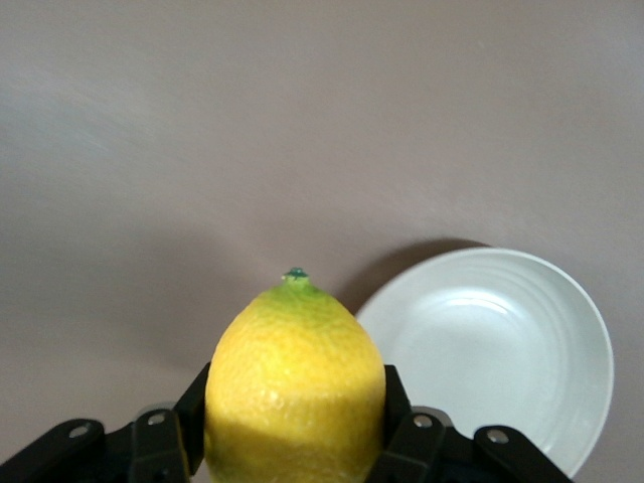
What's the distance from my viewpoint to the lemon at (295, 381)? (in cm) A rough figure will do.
11 centimeters

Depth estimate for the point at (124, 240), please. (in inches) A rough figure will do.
9 inches

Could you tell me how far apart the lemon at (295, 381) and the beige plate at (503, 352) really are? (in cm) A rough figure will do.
20 centimeters

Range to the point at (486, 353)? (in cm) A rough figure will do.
26 centimeters

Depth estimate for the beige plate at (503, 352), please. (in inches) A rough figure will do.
10 inches

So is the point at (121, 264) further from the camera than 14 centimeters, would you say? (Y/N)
Y

